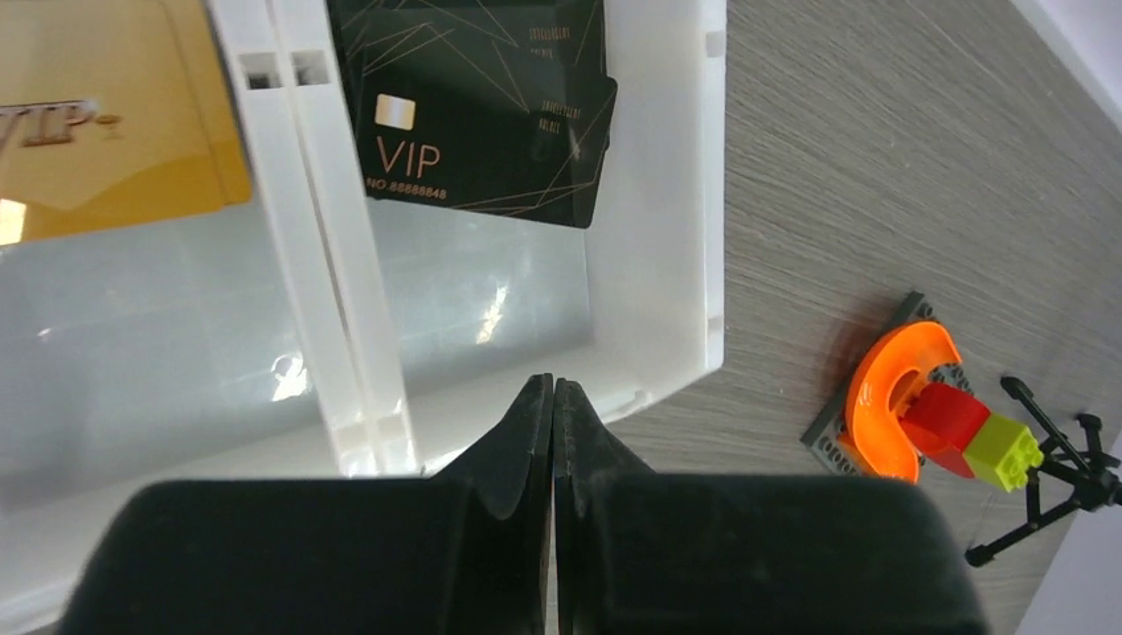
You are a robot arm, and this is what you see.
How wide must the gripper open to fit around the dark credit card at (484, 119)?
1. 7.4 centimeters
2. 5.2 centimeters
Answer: 2
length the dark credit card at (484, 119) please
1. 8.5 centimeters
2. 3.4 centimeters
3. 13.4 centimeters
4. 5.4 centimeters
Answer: 1
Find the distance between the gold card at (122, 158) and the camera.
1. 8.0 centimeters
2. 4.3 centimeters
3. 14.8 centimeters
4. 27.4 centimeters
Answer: 3
